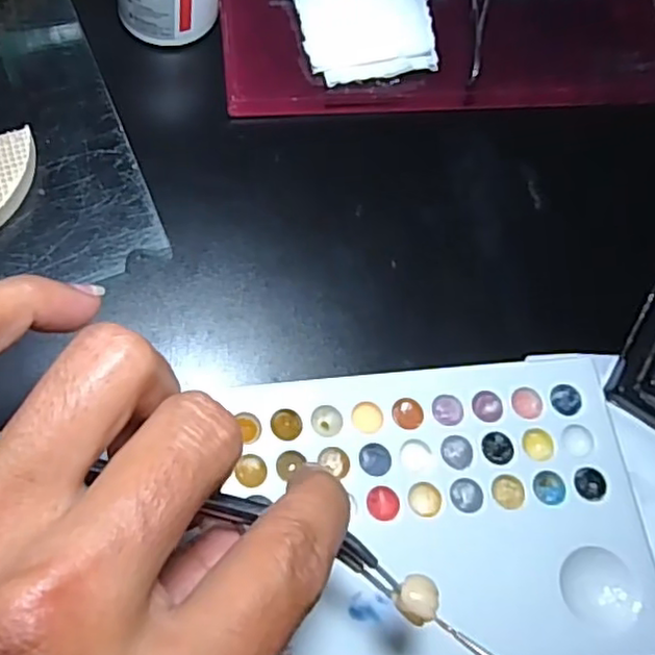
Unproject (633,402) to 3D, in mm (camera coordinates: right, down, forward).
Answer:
(103, 24, 263)

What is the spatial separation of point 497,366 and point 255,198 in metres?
0.109

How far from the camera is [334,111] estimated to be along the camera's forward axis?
0.279 meters

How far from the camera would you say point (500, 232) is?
0.280 m

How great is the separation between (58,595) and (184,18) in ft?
0.765

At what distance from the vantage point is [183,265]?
0.247 m

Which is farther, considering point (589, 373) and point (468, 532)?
point (589, 373)

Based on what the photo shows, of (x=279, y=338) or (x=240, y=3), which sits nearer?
(x=279, y=338)

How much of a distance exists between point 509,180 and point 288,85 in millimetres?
98

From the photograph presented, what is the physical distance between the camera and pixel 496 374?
0.837ft

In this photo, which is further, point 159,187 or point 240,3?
point 240,3

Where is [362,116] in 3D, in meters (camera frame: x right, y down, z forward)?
(0.013, -0.090, 0.283)

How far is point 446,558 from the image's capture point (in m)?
0.229

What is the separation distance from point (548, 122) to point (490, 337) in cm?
10.2

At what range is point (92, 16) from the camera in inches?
10.51

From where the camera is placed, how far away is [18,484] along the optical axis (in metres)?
0.113

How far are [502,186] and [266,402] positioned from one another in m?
0.136

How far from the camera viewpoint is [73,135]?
0.247 metres

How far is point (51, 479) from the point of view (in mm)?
117

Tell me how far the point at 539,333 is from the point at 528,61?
0.395 feet

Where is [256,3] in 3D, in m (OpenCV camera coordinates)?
(-0.032, -0.144, 0.283)
